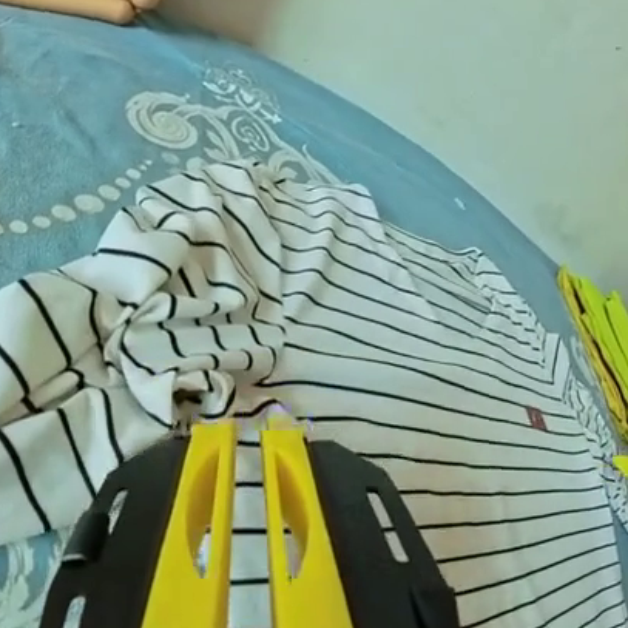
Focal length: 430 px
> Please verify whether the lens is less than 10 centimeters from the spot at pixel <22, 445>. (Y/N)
N
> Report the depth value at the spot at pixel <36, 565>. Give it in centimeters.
~19.0 centimeters
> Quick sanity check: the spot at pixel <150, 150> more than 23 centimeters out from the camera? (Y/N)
Y
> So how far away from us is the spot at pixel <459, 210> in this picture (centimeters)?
~102.7 centimeters
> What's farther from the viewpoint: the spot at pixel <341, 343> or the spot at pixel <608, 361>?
The spot at pixel <608, 361>
